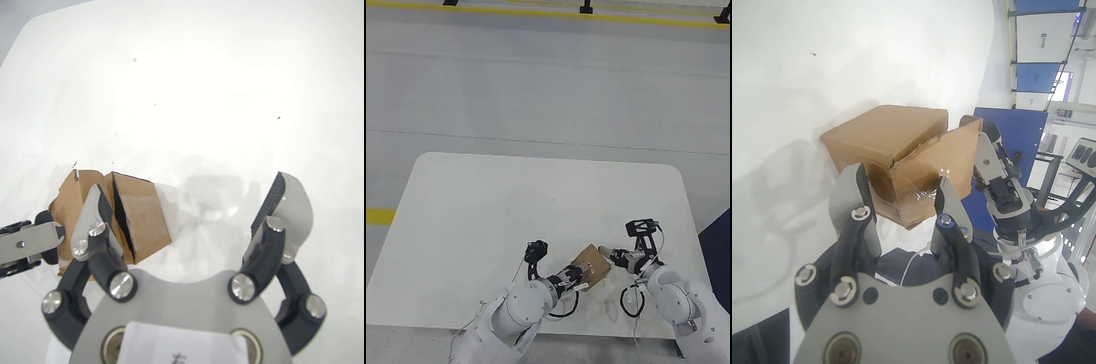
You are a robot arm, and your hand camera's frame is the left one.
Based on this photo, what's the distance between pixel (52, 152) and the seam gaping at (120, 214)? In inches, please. 10
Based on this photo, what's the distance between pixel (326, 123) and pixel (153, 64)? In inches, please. 10
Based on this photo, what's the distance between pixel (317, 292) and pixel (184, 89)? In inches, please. 11
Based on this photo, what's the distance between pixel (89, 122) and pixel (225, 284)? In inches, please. 12
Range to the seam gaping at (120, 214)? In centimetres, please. 14
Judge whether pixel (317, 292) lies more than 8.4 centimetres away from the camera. Yes.
